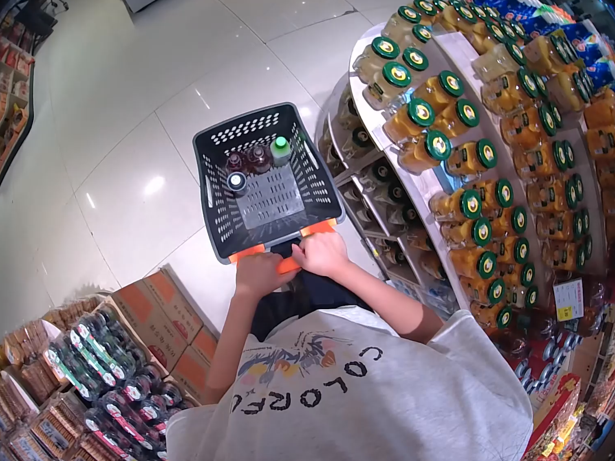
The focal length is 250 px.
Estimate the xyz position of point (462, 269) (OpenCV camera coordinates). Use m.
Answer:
(0.428, 0.102, 0.587)

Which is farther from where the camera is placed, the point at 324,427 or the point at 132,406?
the point at 132,406

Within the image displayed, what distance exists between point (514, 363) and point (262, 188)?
4.270 feet

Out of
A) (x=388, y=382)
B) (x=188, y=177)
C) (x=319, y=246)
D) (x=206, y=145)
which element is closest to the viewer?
(x=388, y=382)

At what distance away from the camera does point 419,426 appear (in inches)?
5.37

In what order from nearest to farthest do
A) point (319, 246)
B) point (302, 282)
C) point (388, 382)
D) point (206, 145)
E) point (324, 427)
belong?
point (324, 427) < point (388, 382) < point (319, 246) < point (302, 282) < point (206, 145)

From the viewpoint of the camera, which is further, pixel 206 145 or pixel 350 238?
pixel 350 238

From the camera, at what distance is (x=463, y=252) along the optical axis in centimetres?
59.9

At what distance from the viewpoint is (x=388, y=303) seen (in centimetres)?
38.2

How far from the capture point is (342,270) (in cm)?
42.9

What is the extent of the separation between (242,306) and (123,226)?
51.72 inches

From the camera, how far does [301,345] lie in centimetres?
32.1

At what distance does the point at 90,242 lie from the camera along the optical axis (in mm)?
1172

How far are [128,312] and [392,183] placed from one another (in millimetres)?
1083

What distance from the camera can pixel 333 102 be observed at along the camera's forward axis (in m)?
0.931

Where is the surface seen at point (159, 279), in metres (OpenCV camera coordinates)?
(-0.769, 0.247, 1.117)

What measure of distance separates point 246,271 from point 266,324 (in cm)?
13.9

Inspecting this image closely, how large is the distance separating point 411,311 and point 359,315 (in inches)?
3.46

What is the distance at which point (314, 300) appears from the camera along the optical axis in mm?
474

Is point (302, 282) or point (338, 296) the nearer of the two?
point (338, 296)

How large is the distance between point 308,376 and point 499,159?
65.0 centimetres

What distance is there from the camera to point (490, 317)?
0.567m

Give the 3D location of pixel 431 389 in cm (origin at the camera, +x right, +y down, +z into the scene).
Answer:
(11.3, 14.3, 17.2)
